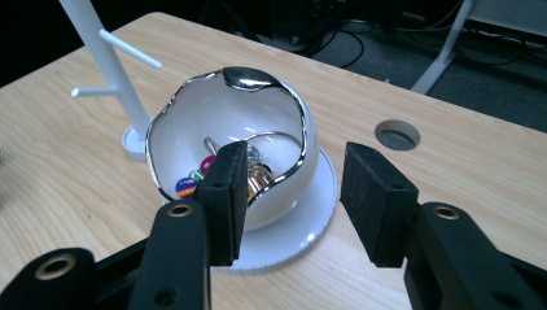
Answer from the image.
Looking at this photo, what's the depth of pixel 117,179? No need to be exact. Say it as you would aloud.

Thirty-one centimetres.

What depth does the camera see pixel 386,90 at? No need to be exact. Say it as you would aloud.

Thirty-seven centimetres.

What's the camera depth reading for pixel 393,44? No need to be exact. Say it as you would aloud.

One hundred fifty-eight centimetres.

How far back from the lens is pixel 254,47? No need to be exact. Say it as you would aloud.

Forty-six centimetres.

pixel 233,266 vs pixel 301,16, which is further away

Pixel 301,16.

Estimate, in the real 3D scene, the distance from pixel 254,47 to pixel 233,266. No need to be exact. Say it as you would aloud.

Thirty-six centimetres.

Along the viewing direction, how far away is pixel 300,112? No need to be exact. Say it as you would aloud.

Twenty centimetres.

